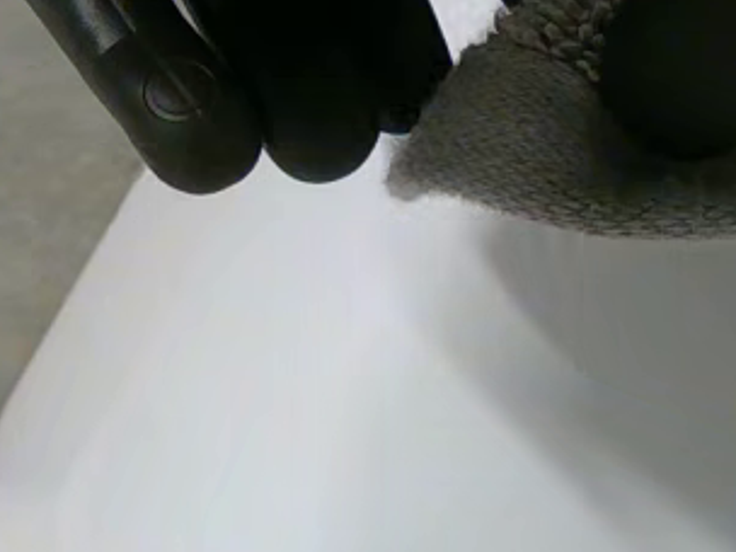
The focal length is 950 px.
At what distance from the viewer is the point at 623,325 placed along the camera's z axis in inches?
9.84

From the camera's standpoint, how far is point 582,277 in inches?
10.51

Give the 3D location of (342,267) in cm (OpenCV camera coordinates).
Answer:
(-0.9, -0.4, 37.5)

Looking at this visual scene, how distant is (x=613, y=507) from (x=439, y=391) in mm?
80

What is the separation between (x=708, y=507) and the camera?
21.3cm

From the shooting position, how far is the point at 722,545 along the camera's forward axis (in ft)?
0.680

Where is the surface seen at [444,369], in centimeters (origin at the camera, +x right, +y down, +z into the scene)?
(2.5, 2.9, 30.4)

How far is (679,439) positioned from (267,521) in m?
0.181

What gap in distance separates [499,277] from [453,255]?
0.086 feet

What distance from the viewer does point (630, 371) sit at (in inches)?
9.55

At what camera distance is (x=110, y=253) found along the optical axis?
616 millimetres

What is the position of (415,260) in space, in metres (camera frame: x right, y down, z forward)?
(0.017, -0.006, 0.335)

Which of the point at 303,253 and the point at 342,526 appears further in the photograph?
the point at 303,253

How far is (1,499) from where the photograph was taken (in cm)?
61.8

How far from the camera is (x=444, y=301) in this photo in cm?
31.5

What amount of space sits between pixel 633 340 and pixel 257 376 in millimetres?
194

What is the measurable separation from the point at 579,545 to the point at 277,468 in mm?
153

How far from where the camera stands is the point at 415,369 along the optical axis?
316 millimetres

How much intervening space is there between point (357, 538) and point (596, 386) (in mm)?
105
